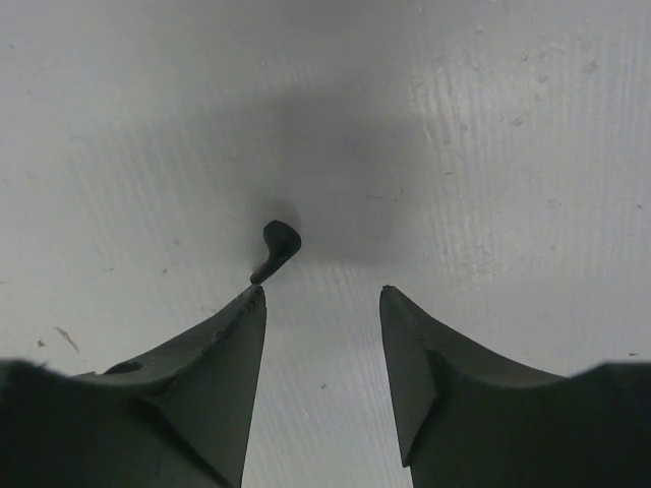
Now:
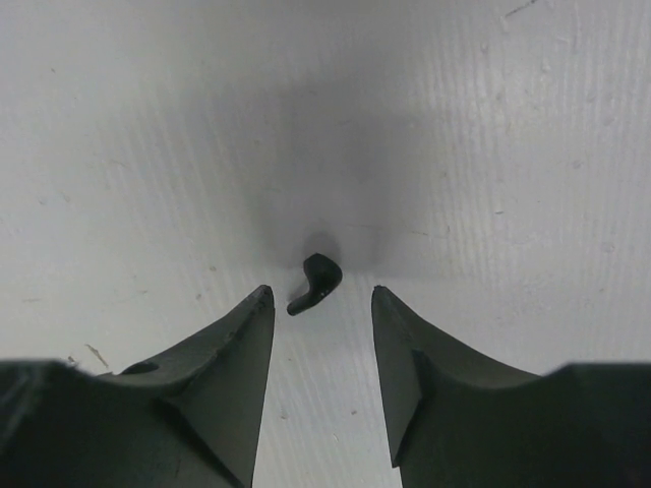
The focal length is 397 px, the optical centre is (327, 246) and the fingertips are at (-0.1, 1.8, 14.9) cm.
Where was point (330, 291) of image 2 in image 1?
[288, 257]
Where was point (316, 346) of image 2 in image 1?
[281, 317]
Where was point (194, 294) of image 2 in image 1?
[160, 269]
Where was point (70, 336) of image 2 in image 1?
[38, 318]
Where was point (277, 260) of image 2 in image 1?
[239, 231]
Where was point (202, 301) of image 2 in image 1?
[168, 276]
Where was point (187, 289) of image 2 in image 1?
[153, 264]
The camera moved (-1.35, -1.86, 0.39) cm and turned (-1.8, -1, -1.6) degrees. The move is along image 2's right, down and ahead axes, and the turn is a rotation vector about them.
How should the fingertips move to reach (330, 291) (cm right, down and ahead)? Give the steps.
Match in image 1: (288, 257)
Lens distortion: small
With the camera's turn undone = (288, 257) rotated by (1.8, 1, 1.6) degrees = (295, 244)
Parallax in y = 244 - 291 = -47 px
Pixels from centre = 244 - 246 = -2 px
Depth = (focal length * move down - pixels from centre * move ahead) / parallax = (397 * (-1.86) - (-2) * 0.39) / (-47) = (-738.42 - (-0.78)) / (-47) = -737.64 / (-47) = 15.7 cm
Right of the camera = (x - centre x) * depth / focal length = (330 - 327) * 15.7 / 397 = 0.1 cm
Down from the camera = (y - centre y) * depth / focal length = (291 - 246) * 15.7 / 397 = 1.8 cm
From the fingertips = (right, down, depth) - fingertips = (0.1, 1.8, 15.7) - (-0.1, 1.8, 14.9) = (0.2, 0.0, 0.8) cm
If I closed now, would that point be between the fingertips? yes
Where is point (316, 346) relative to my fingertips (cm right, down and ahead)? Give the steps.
Match in image 1: (281, 317)
Lens distortion: small
With the camera's turn undone = (281, 317) rotated by (1.8, 1, 1.6) degrees = (286, 303)
Parallax in y = 303 - 346 = -43 px
Pixels from centre = 303 - 246 = 57 px
Depth = (focal length * move down - pixels from centre * move ahead) / parallax = (397 * (-1.86) - 57 * 0.39) / (-43) = (-738.42 - 22.23) / (-43) = -760.65 / (-43) = 17.7 cm
Right of the camera = (x - centre x) * depth / focal length = (316 - 327) * 17.7 / 397 = -0.5 cm
Down from the camera = (y - centre y) * depth / focal length = (346 - 246) * 17.7 / 397 = 4.5 cm
From the fingertips = (right, down, depth) - fingertips = (-0.5, 4.5, 17.7) - (-0.1, 1.8, 14.9) = (-0.4, 2.7, 2.8) cm
If I closed now, would that point be between the fingertips? no
